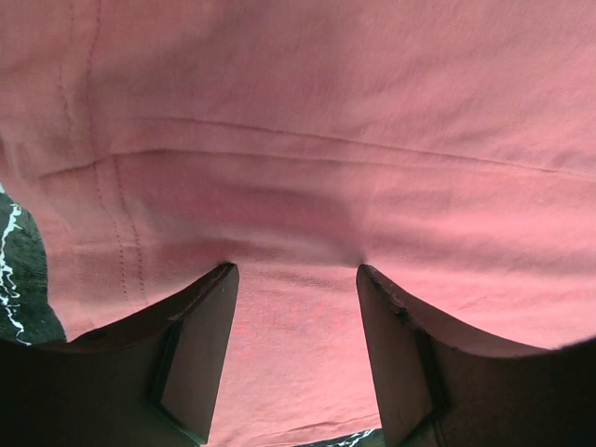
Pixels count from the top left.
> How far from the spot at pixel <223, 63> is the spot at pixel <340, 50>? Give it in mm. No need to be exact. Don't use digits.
Thirty-five millimetres
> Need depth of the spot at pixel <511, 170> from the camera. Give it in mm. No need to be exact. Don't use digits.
One hundred fifty-two millimetres
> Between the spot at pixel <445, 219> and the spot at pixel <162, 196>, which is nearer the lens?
The spot at pixel <162, 196>
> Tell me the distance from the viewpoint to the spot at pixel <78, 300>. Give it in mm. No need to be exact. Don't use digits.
One hundred thirty-nine millimetres
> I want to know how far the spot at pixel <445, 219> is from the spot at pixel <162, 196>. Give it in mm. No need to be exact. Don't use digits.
One hundred seventeen millimetres
